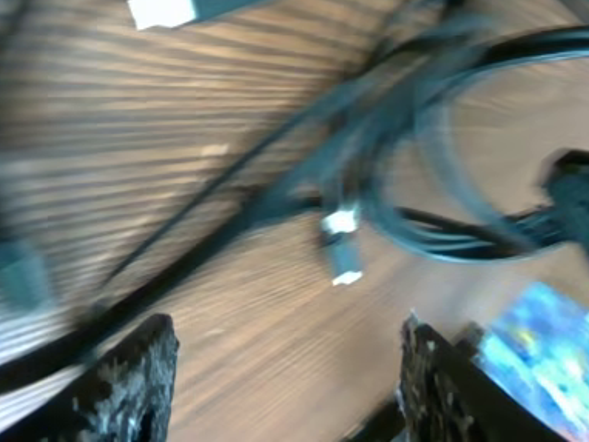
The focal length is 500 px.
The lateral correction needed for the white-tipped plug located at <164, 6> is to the left.
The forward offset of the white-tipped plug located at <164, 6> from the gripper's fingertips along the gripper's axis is 4 centimeters.
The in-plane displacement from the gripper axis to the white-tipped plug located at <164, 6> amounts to 3 centimeters left and 6 centimeters up.
